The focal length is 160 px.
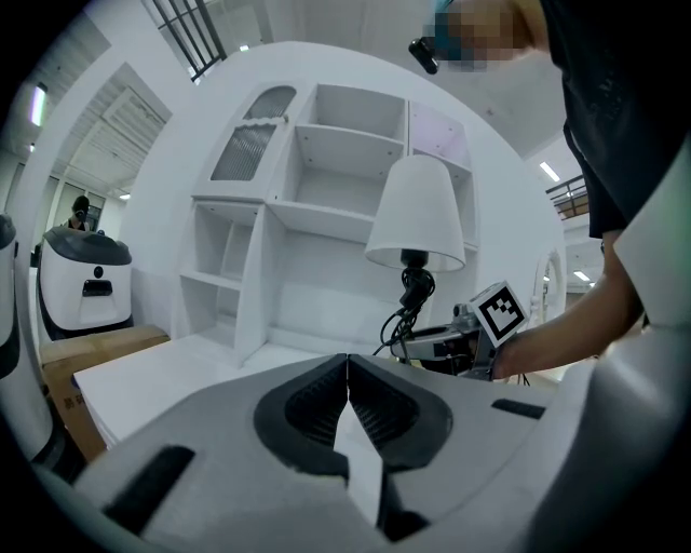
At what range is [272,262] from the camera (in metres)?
0.58

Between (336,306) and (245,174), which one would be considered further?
(336,306)

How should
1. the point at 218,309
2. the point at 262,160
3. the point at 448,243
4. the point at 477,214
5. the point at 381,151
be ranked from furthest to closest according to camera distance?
the point at 218,309, the point at 381,151, the point at 477,214, the point at 262,160, the point at 448,243

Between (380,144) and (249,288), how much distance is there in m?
0.65

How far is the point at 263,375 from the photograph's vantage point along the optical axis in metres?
0.07

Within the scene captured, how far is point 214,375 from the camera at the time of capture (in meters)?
0.33

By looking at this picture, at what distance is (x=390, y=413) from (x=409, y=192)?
0.25m

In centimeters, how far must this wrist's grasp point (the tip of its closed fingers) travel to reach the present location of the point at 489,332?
18.1

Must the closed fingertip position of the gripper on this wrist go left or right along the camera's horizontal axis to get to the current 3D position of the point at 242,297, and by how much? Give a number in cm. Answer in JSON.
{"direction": "left", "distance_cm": 29.7}

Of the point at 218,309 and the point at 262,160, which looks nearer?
the point at 262,160

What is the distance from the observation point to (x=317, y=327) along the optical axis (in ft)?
2.21

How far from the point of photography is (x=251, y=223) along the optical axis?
1.958 feet

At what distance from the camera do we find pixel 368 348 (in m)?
0.66

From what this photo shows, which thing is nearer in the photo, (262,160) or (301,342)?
(262,160)

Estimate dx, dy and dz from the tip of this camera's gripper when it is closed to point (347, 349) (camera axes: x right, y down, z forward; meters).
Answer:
(-0.004, 0.259, 0.538)

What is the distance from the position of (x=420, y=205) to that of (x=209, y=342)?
744 millimetres

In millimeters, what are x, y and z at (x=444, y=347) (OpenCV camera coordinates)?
(131, 97, 189)

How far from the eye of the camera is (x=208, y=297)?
0.57 m

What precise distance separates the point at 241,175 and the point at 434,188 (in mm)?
542

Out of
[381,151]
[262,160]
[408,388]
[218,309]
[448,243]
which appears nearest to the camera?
[408,388]

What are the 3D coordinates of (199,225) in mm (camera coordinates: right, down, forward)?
(-518, -176, 447)

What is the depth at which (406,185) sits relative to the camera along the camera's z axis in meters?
0.21

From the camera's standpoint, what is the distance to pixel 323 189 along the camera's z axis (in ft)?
2.24

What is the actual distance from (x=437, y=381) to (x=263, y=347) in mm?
663

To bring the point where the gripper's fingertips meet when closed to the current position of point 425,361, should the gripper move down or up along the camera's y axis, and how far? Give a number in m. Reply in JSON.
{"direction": "down", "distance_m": 0.071}

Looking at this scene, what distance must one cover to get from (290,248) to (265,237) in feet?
0.66

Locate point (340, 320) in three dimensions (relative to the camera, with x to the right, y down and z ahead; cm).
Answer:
(-2.3, 19.3, 67.7)
